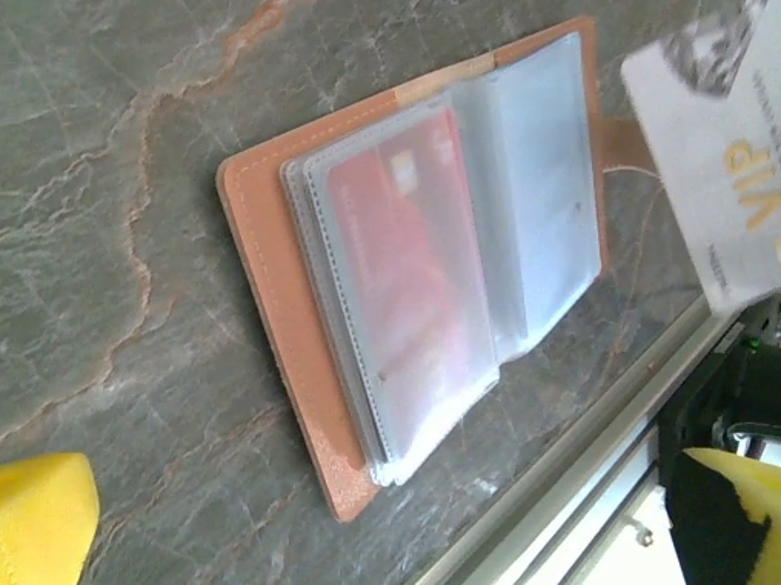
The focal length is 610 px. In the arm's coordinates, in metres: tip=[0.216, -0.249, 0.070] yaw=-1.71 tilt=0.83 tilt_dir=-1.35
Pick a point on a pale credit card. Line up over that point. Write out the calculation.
Pale credit card: pixel (747, 142)
Spot straight below the gripper: (191, 380)
Error right in the picture ≈ 0.135 m
Error up in the picture ≈ 0.050 m
Picture right, in the arm's axes = (cos(yaw), sin(yaw)) = (cos(-1.71), sin(-1.71)) = (-0.139, -0.990)
Picture up, in the arm's axes = (-sin(yaw), cos(yaw)) = (0.990, -0.139)
Move = error right · picture right + error up · picture up = 0.135 · (-0.139, -0.990) + 0.050 · (0.990, -0.139) = (0.031, -0.141) m
New position = tip + move = (0.216, -0.249) + (0.031, -0.141) = (0.247, -0.390) m
Length of the move = √(0.031² + (-0.141)²) = 0.144 m
Already lined up (within 0.02 m)? 0.144 ≥ 0.02, so no
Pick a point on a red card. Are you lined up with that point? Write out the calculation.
Red card: pixel (402, 264)
Spot straight below the gripper: (191, 380)
Error right in the picture ≈ 0.054 m
Error up in the picture ≈ 0.021 m
Picture right, in the arm's axes = (cos(yaw), sin(yaw)) = (cos(-1.71), sin(-1.71)) = (-0.139, -0.990)
Picture up, in the arm's axes = (-sin(yaw), cos(yaw)) = (0.990, -0.139)
Move = error right · picture right + error up · picture up = 0.054 · (-0.139, -0.990) + 0.021 · (0.990, -0.139) = (0.013, -0.056) m
New position = tip + move = (0.216, -0.249) + (0.013, -0.056) = (0.229, -0.305) m
Length of the move = √(0.013² + (-0.056)²) = 0.057 m
Lined up (within 0.02 m)? 0.057 ≥ 0.02, so no
